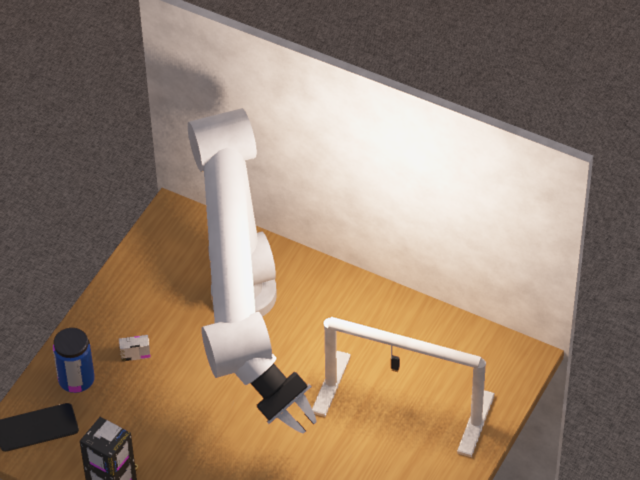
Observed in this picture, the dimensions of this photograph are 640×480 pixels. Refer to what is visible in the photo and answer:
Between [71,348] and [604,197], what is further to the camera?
[604,197]

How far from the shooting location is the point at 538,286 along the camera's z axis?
4970 millimetres

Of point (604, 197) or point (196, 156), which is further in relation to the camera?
point (604, 197)

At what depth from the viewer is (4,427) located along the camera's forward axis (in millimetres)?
4969

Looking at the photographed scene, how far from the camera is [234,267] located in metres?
4.811

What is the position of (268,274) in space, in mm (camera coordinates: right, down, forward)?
(-106, 71, 5068)

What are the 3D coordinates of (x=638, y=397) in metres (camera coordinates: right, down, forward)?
(0.763, 0.377, 5.909)

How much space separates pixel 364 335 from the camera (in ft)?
15.901

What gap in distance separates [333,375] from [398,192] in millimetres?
393

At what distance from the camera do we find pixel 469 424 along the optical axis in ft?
16.251

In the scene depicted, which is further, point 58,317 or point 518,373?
point 58,317

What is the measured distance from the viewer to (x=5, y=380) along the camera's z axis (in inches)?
234.93

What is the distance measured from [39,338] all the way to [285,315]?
3.578 ft

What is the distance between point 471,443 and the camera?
4924mm

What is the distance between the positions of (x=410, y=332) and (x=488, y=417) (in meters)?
0.265

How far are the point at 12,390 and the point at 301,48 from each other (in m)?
0.929

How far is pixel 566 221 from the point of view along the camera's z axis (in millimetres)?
4778
